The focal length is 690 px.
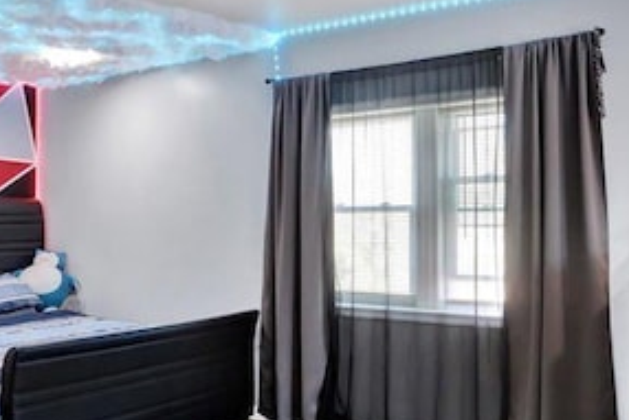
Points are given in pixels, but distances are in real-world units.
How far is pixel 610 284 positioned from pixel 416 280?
998 mm

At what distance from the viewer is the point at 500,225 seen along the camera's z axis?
11.7 ft

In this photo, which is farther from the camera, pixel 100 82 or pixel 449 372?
pixel 100 82

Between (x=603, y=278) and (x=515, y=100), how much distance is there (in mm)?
968

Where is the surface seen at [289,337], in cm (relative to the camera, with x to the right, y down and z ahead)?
(-16, 78, 412)

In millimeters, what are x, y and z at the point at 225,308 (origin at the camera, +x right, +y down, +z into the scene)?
(-603, 673, 4589)

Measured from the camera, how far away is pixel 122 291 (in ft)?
16.8

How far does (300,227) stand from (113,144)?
6.15ft

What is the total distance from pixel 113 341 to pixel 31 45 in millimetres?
2028

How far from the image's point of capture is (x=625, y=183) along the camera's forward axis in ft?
10.7

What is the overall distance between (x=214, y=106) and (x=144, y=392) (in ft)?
6.52

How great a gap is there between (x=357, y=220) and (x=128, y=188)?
1959 millimetres

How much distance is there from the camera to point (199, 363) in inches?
156

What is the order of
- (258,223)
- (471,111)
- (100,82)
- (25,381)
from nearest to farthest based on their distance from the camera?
(25,381) < (471,111) < (258,223) < (100,82)

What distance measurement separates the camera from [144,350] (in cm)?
361

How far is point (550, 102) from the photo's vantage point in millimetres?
3400

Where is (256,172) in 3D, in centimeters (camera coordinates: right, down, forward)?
(-38, -23, 446)

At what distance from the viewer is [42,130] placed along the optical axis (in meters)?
5.70

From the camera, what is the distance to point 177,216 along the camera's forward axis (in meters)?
4.84

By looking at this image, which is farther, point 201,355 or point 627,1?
point 201,355

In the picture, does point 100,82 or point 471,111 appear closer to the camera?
point 471,111

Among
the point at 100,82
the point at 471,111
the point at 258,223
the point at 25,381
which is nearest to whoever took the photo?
the point at 25,381

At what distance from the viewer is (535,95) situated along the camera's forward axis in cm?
344
